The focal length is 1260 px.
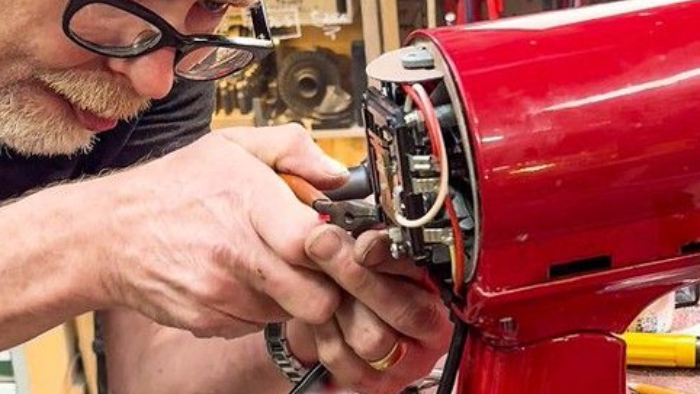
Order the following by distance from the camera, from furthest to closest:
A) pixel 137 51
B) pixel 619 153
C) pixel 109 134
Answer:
pixel 109 134, pixel 137 51, pixel 619 153

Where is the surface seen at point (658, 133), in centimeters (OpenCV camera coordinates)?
(17, -4, 70)

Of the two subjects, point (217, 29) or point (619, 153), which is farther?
point (217, 29)

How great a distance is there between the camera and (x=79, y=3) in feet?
3.18

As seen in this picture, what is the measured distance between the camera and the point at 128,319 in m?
1.23

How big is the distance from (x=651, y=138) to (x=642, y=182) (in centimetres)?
3

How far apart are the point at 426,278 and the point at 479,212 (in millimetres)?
97

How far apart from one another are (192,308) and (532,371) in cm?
22

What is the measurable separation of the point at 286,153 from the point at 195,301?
0.13 meters

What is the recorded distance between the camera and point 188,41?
1.04m

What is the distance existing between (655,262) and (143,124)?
0.64m

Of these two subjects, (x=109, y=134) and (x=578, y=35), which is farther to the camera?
(x=109, y=134)

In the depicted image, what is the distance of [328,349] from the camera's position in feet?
2.81

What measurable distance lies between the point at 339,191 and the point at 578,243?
19cm

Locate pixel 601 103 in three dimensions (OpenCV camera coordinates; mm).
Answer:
(141, -52, 702)

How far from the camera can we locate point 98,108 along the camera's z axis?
1.08 m

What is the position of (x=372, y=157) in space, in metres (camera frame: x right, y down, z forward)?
(0.01, -0.02, 0.78)

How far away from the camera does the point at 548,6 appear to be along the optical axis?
286 centimetres

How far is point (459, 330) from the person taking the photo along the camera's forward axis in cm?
79

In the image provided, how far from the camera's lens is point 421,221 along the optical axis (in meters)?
0.70

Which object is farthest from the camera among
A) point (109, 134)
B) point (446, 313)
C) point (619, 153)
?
point (109, 134)

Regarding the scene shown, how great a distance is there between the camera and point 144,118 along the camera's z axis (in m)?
1.24
